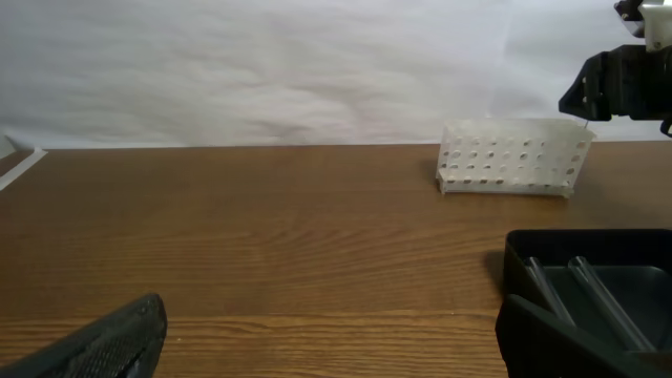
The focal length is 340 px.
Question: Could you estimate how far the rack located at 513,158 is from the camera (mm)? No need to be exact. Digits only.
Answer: 452

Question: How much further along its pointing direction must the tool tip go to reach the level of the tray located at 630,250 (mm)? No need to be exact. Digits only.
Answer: 213

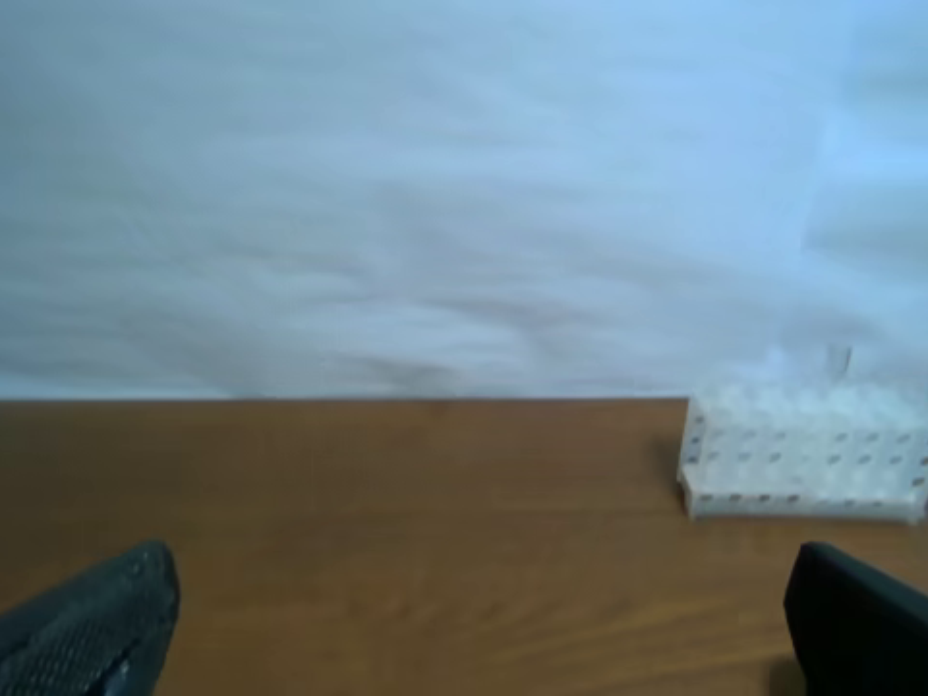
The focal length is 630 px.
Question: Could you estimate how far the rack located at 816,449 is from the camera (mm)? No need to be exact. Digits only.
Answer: 459

